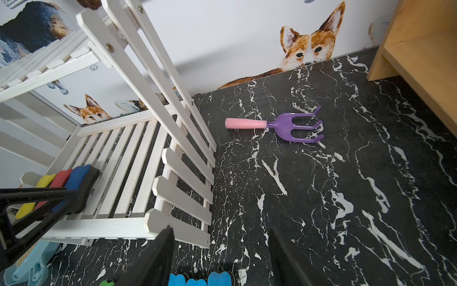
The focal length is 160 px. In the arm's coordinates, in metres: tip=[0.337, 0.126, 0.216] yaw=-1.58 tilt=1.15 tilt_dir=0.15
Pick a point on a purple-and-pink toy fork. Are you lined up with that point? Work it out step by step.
Purple-and-pink toy fork: at (283, 125)
Going straight down, the gripper lands at: (264, 262)
Gap right in the picture ~ 0.078 m
Gap up in the picture ~ 0.232 m
Picture right, in the arm's axes = (cos(yaw), sin(yaw)) = (cos(-1.58), sin(-1.58)) = (-0.009, -1.000)
Picture up, in the arm's axes = (-sin(yaw), cos(yaw)) = (1.000, -0.009)
Move = gap right * picture right + gap up * picture up = 0.078 * (-0.009, -1.000) + 0.232 * (1.000, -0.009) = (0.231, -0.080) m
New position = tip + move = (0.337, 0.126) + (0.231, -0.080) = (0.568, 0.046) m
Distance to move = sqrt(0.231**2 + (-0.080)**2) = 0.244 m
Lined up (within 0.02 m)? 0.244 >= 0.02, so no
